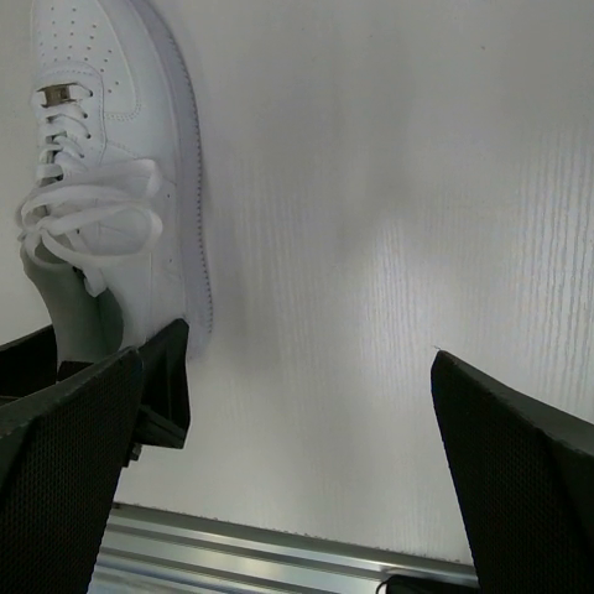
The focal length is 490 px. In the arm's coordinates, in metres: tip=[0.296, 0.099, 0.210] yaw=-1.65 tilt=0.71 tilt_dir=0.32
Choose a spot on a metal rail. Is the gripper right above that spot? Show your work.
Metal rail: pixel (267, 551)
Going straight down, the gripper lands at: (379, 261)
Error right in the image ≈ -0.085 m
Error up in the image ≈ -0.261 m
Image right, in the arm's axes = (cos(yaw), sin(yaw)) = (cos(-1.65), sin(-1.65)) = (-0.079, -0.997)
Image up, in the arm's axes = (-sin(yaw), cos(yaw)) = (0.997, -0.079)
Move = error right · image right + error up · image up = -0.085 · (-0.079, -0.997) + (-0.261) · (0.997, -0.079) = (-0.254, 0.105) m
Target = tip + move = (0.296, 0.099) + (-0.254, 0.105) = (0.042, 0.204) m
Distance to move = √((-0.254)² + 0.105²) = 0.275 m
Lined up (within 0.02 m)? 0.275 ≥ 0.02, so no
